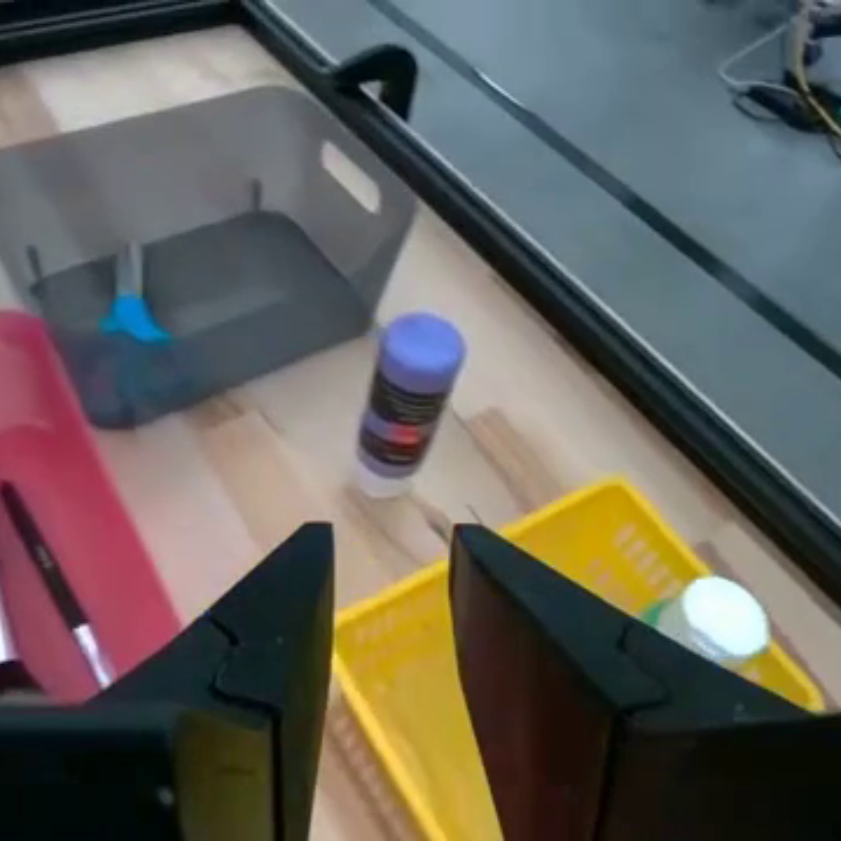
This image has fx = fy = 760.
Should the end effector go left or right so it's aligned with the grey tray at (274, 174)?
left

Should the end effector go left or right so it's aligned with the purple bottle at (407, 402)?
right

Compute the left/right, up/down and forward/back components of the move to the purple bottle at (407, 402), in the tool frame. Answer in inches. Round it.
1 inch right, 2 inches down and 8 inches forward

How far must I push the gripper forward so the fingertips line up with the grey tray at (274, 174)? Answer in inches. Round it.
16 inches

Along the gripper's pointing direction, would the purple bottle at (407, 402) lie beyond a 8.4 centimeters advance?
yes

